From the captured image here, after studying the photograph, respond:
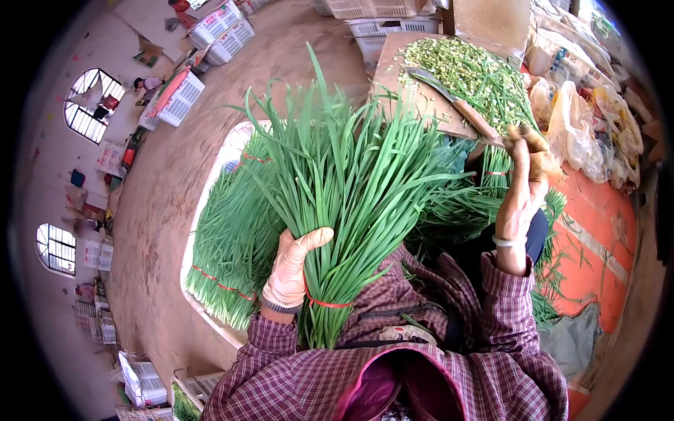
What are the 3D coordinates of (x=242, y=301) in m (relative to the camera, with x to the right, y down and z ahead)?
(-0.285, 0.255, 0.530)

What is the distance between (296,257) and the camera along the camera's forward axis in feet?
0.951

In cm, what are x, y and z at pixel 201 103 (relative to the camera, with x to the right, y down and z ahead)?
(-139.1, -106.7, 158.9)

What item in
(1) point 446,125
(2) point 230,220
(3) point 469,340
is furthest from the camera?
(2) point 230,220

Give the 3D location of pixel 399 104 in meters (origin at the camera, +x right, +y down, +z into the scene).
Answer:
(0.082, -0.154, 0.275)

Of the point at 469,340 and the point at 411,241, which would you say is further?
the point at 411,241

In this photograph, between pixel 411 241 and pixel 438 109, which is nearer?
pixel 438 109

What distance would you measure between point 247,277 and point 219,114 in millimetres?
1485

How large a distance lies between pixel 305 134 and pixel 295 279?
203 mm

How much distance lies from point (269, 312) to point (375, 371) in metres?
0.183

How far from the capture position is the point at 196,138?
1434 millimetres

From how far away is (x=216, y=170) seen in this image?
2.247 feet

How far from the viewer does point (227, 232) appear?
523 mm

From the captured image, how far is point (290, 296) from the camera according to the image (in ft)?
0.951

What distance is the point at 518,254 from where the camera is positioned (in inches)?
7.78

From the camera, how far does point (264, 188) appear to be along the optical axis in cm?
31.5

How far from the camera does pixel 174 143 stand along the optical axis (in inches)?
66.43

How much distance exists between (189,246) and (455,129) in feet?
2.880

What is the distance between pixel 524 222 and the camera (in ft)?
0.600

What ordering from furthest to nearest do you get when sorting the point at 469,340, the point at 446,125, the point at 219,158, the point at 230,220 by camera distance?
the point at 219,158 > the point at 230,220 > the point at 446,125 > the point at 469,340

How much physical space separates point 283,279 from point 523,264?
330 millimetres

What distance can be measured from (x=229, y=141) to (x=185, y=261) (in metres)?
0.479

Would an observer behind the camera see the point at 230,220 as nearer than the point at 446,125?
No
